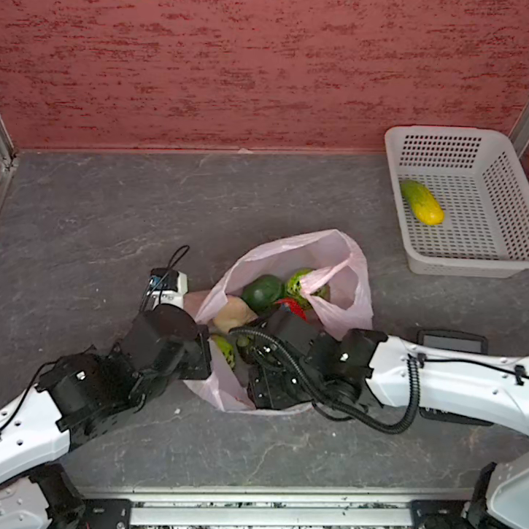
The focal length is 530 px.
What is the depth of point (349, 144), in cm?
126.4
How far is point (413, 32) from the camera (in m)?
1.027
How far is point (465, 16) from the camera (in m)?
1.006
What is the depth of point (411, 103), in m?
1.166
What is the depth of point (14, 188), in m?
1.185
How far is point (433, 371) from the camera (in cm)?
53.8
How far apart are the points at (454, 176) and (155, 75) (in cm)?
69.7
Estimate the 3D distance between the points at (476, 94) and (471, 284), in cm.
42.1
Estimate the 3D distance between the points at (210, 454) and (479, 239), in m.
0.678
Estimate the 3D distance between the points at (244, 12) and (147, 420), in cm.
73.9
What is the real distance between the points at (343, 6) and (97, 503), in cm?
92.5
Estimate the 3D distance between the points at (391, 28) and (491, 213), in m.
0.446
